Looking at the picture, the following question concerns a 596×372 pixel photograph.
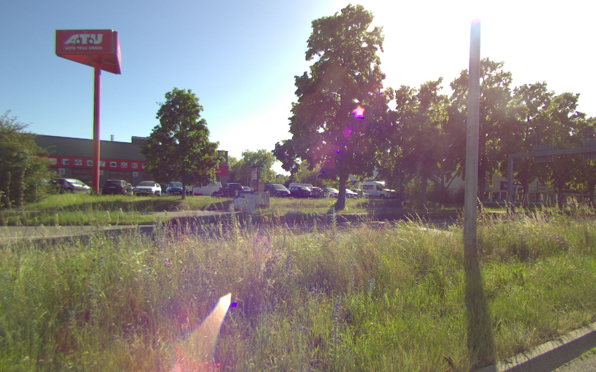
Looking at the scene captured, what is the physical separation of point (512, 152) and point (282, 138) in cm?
2325

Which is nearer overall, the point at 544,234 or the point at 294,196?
the point at 544,234

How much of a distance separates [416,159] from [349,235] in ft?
89.9

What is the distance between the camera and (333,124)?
27307 millimetres

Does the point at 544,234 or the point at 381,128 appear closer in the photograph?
the point at 544,234

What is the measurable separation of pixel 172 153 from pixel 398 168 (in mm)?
22221

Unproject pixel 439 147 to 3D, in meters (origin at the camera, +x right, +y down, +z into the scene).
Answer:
(12.25, -3.16, 27.80)

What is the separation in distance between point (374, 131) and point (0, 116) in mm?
26475

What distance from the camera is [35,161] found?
76.3 ft

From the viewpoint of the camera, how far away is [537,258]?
5095 millimetres

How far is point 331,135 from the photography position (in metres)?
26.3

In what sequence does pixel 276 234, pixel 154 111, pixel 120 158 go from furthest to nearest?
1. pixel 120 158
2. pixel 154 111
3. pixel 276 234

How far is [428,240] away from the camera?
529 centimetres

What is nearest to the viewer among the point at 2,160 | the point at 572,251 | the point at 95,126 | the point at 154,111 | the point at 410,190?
the point at 572,251

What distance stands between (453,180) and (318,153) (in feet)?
112

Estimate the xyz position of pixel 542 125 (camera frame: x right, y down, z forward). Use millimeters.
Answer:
(31555, -7543, 41167)

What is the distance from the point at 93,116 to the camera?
2979 centimetres

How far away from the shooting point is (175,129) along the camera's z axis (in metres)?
29.1

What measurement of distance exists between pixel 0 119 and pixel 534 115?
54642 millimetres

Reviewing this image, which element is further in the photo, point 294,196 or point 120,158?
point 120,158

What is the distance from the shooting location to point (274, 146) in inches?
1085

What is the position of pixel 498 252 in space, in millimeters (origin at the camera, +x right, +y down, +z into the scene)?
(3864, 1236, 6124)

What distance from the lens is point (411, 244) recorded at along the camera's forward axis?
4785 millimetres
